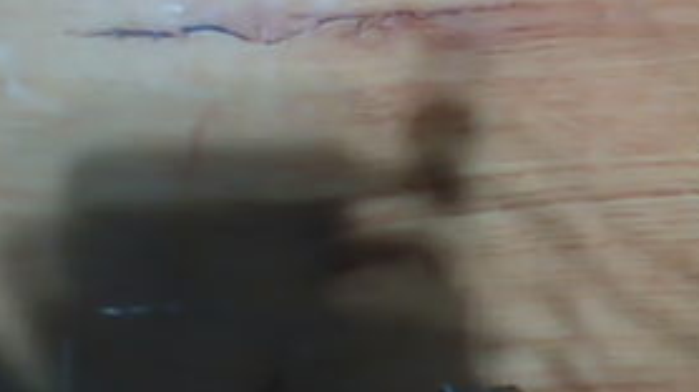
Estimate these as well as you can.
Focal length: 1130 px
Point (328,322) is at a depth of 17 inches.
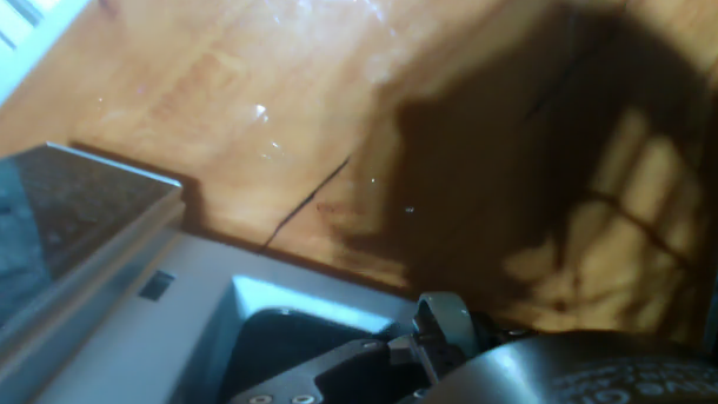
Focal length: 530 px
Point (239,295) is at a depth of 11 inches.
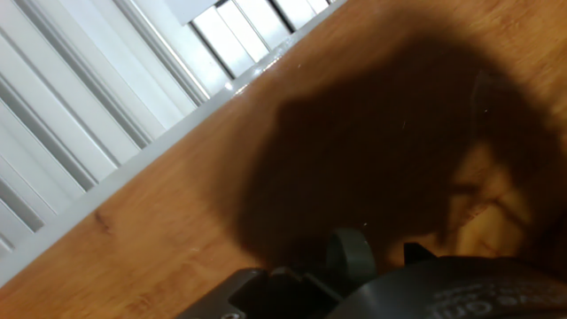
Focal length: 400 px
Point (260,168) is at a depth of 10 inches.
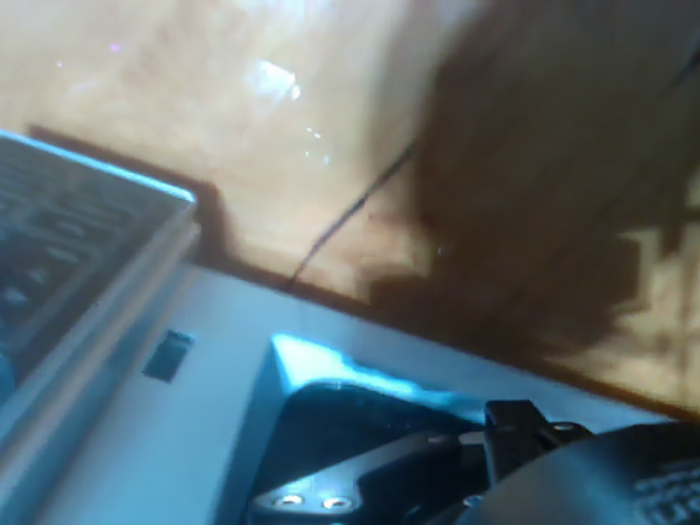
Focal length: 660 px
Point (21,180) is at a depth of 9 inches.
